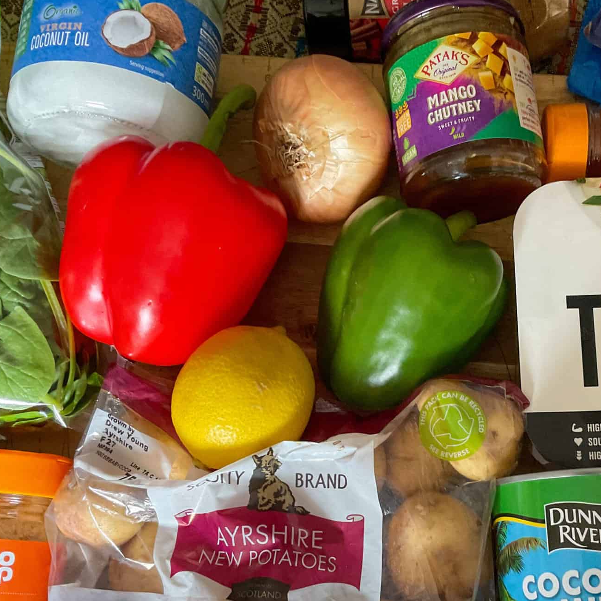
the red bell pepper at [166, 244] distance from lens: 0.348 metres
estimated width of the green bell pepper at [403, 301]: 0.065 metres
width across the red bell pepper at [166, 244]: 0.078 metres
